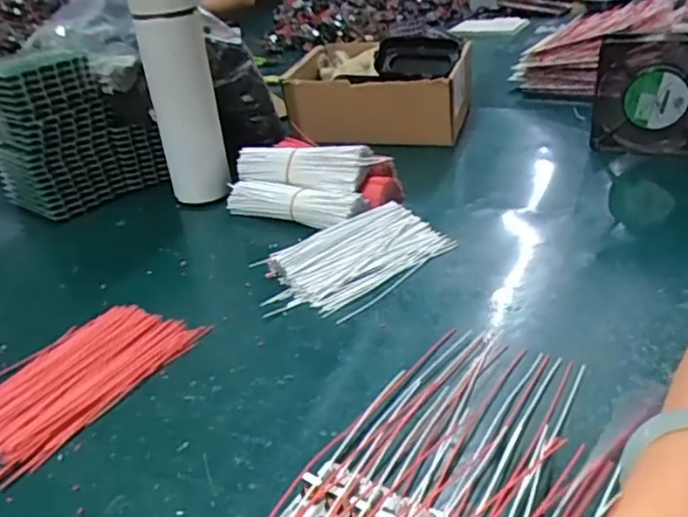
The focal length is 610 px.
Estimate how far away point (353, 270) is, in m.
0.511
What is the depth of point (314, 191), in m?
0.592
